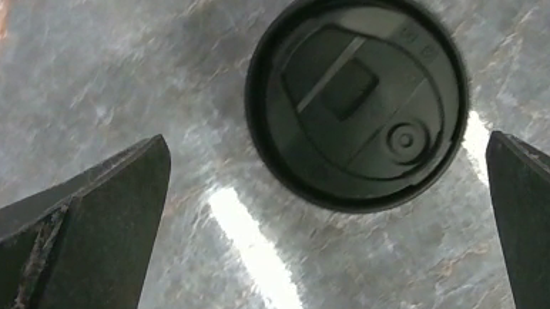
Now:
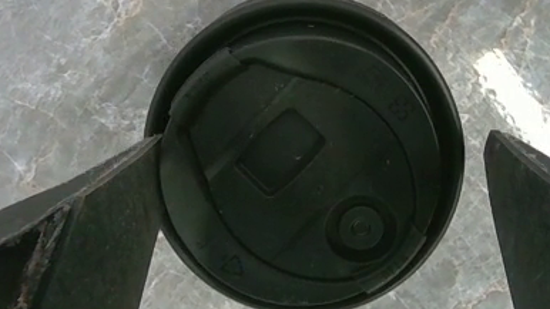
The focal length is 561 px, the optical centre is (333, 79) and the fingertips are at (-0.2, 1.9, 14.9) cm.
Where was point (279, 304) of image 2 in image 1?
[350, 198]
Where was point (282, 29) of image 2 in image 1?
[349, 5]
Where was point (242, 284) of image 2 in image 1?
[325, 185]
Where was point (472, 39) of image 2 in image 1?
[472, 50]
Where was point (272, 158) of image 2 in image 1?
[342, 95]
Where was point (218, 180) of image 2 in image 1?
[306, 111]
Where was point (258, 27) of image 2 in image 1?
[331, 4]
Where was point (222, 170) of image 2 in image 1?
[309, 104]
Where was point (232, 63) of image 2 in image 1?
[317, 27]
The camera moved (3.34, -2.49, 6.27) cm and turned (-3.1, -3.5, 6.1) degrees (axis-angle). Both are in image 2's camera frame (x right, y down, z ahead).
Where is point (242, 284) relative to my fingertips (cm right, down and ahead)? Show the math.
In image 1: (325, 185)
Lens distortion: small
Corrected for the turn = (325, 185) rotated by (3.1, 3.5, -6.1) degrees = (369, 152)
Shift in y = 152 - 284 = -132 px
Pixels from centre = 152 - 79 = 73 px
Depth = (focal length * move down - pixels from centre * move ahead) / shift = (561 * (-2.49) - 73 * 6.27) / (-132) = (-1396.89 - 457.71) / (-132) = -1854.6 / (-132) = 14.0 cm
Right of the camera = (x - centre x) * depth / focal length = (242 - 333) * 14.0 / 561 = -2.3 cm
Down from the camera = (y - centre y) * depth / focal length = (284 - 79) * 14.0 / 561 = 5.1 cm
Offset = (right, down, depth) - fingertips = (-2.3, 5.1, 14.0) - (-0.2, 1.9, 14.9) = (-2.1, 3.2, -0.9) cm
Between the fingers? maybe
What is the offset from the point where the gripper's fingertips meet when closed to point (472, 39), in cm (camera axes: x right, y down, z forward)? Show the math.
In image 1: (472, 50)
Lens distortion: small
Corrected for the turn = (472, 50) rotated by (3.1, 3.5, -6.1) degrees = (504, 2)
Shift in y = 2 - 39 = -37 px
Pixels from centre = 2 - 79 = -77 px
Depth = (focal length * move down - pixels from centre * move ahead) / shift = (561 * (-2.49) - (-77) * 6.27) / (-37) = (-1396.89 - (-482.79)) / (-37) = -914.1 / (-37) = 24.7 cm
Right of the camera = (x - centre x) * depth / focal length = (472 - 333) * 24.7 / 561 = 6.1 cm
Down from the camera = (y - centre y) * depth / focal length = (39 - 79) * 24.7 / 561 = -1.8 cm
Offset = (right, down, depth) - fingertips = (6.1, -1.8, 24.7) - (-0.2, 1.9, 14.9) = (6.3, -3.7, 9.8) cm
Between the fingers? no
